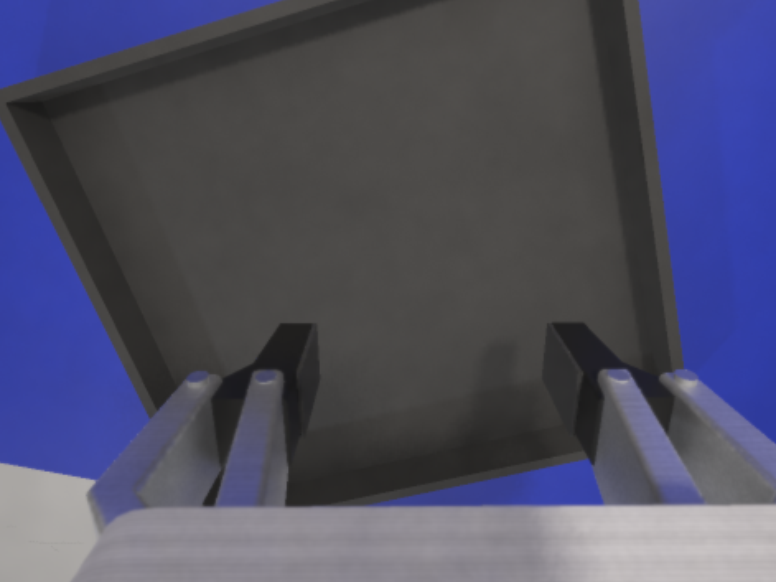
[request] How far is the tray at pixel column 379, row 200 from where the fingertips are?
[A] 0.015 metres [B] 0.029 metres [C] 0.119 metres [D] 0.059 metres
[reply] D
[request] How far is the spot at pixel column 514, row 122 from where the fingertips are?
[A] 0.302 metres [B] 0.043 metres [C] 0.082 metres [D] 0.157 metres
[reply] C
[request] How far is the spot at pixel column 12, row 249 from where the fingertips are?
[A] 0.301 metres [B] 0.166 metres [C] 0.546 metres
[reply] B
